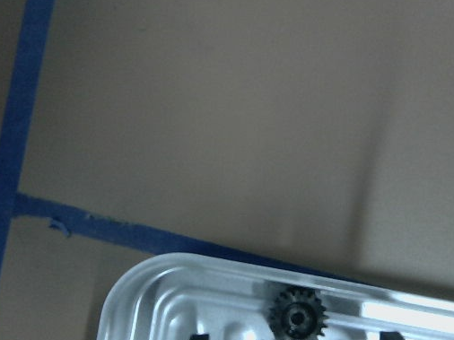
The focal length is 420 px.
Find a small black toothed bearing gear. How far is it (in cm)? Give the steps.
Location: (298, 317)
Endpoints: (269, 318), (327, 318)
Span in the image = 327 - 269 = 58 px
Physical span: about 2.2 cm
Distance = focal length * physical span / span in the image = 420 * 2.2 / 58 = 15.9 cm
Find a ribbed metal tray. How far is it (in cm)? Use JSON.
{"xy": [176, 296], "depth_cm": 16.0}
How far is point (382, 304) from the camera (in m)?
0.160
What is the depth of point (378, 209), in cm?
16.2
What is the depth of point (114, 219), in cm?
16.0
